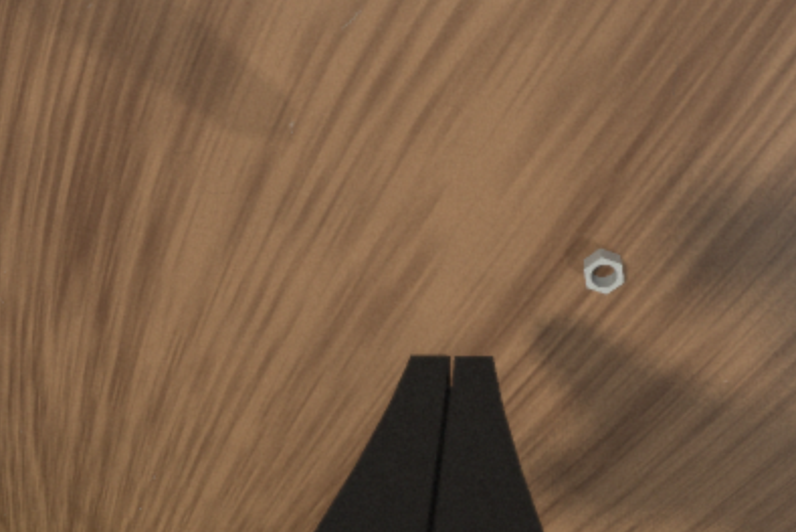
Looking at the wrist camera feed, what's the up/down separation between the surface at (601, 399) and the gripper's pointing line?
Roughly 48 mm down.
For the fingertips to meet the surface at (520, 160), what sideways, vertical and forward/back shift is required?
You'd move 14 mm to the right, 27 mm up and 51 mm forward.
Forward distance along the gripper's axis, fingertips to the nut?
Something like 51 mm.
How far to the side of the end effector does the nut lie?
Maybe 37 mm to the right.
